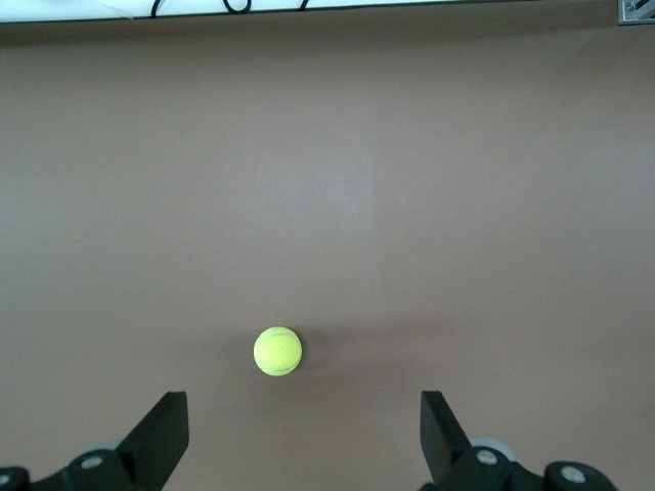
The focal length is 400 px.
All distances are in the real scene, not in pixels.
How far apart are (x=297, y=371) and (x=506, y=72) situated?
0.52 m

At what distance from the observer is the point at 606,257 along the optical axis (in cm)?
56.4

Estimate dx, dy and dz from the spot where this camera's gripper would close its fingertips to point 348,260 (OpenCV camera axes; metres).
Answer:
(0.035, -0.048, 0.397)

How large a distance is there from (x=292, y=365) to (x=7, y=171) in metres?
0.48

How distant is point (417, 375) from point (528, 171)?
13.07 inches

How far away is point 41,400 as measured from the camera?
56.4cm

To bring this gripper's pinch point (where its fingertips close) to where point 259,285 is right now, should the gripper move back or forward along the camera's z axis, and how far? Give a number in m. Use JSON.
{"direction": "forward", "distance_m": 0.397}

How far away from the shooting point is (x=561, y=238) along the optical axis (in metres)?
0.56

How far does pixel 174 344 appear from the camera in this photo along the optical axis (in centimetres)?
56.3

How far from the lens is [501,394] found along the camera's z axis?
1.861ft

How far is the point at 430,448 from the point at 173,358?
50.8cm

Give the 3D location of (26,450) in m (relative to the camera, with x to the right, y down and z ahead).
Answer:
(-0.437, 0.288, 0.566)

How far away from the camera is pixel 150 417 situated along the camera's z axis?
12.8 cm

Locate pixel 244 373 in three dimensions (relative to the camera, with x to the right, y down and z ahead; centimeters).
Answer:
(-12.4, 17.7, 56.6)

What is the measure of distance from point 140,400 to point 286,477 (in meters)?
0.24

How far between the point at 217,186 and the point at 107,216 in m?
0.16

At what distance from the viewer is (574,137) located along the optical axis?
1.835 ft

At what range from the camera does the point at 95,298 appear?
56.0cm

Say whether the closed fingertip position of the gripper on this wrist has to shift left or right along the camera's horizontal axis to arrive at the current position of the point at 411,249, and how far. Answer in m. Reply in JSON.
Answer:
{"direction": "right", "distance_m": 0.125}

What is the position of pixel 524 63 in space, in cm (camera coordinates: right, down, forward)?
(27.4, -26.3, 55.5)

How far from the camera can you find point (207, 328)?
1.847ft

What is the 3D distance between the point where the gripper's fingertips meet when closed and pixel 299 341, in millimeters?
384
